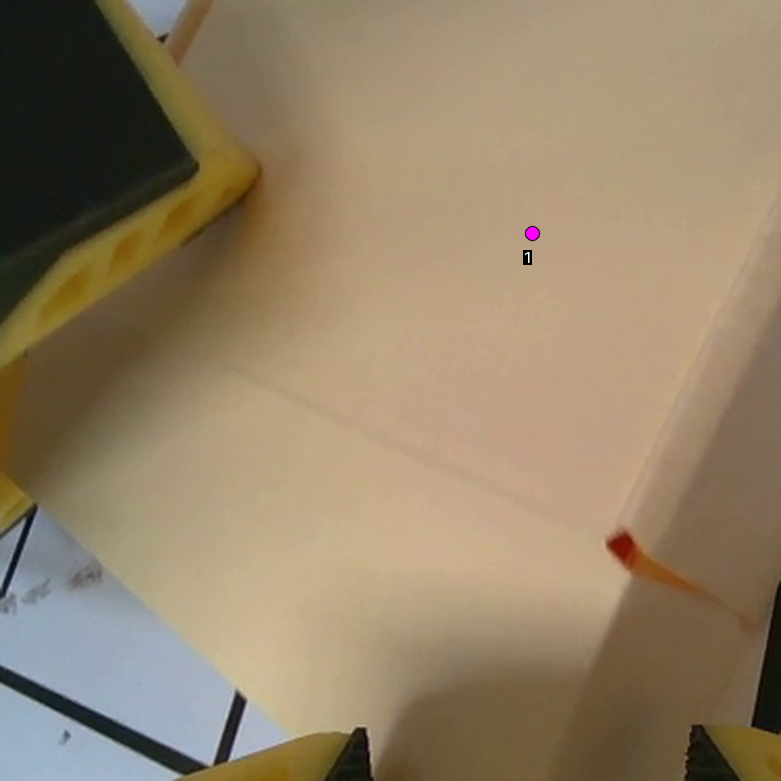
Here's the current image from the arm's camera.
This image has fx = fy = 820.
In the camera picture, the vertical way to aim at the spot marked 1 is up.
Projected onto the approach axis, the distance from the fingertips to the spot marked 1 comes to 4.0 cm.
